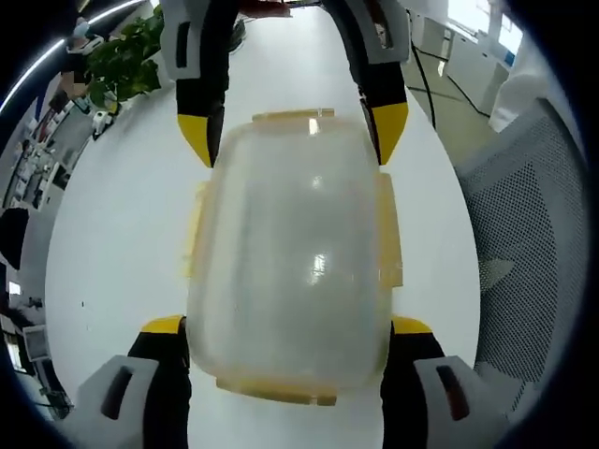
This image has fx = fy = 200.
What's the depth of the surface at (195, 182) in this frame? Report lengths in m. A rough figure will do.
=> 0.22 meters
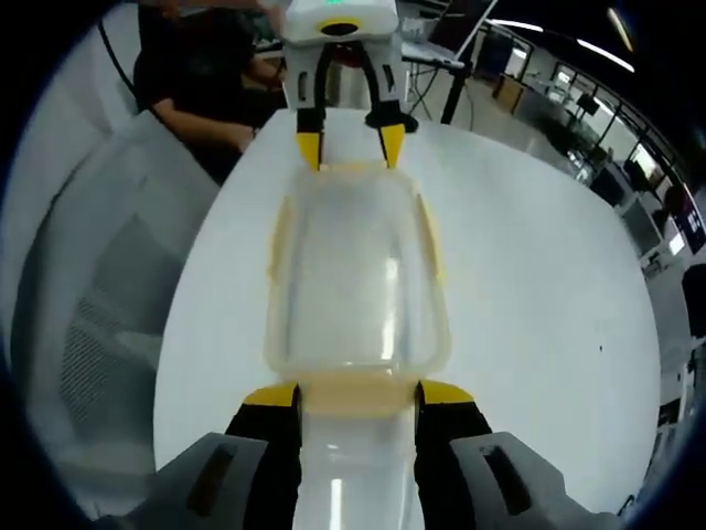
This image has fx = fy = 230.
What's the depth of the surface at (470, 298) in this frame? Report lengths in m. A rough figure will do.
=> 0.22 meters
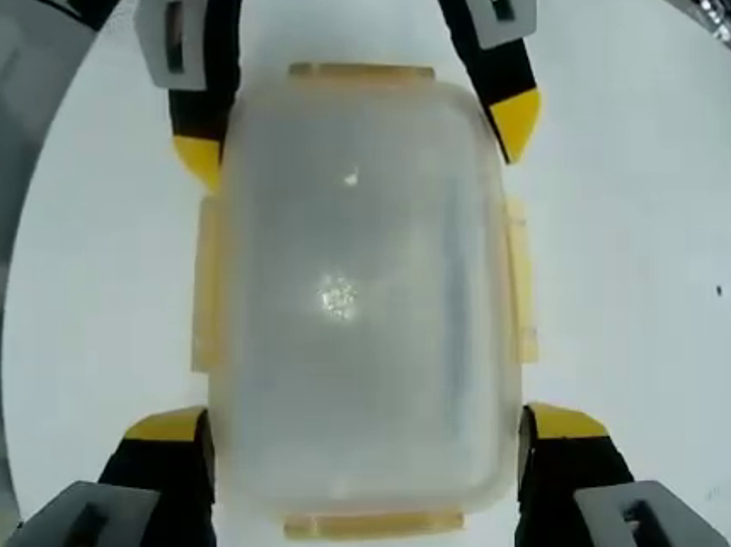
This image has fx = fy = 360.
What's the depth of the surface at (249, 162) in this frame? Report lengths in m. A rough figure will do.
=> 0.13 meters
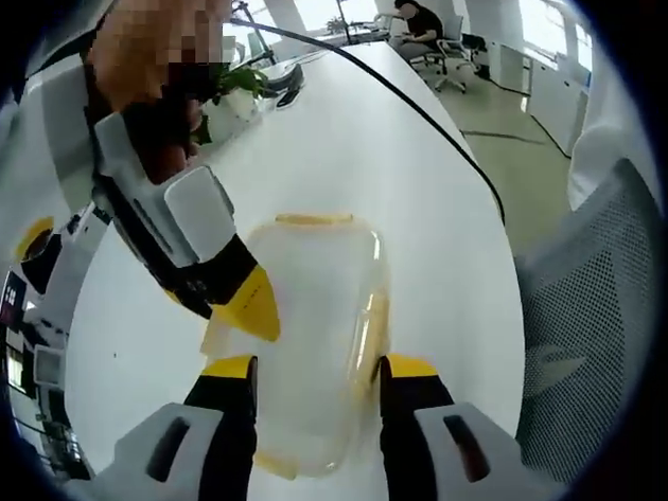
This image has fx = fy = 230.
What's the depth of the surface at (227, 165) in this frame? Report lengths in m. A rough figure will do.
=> 0.42 meters
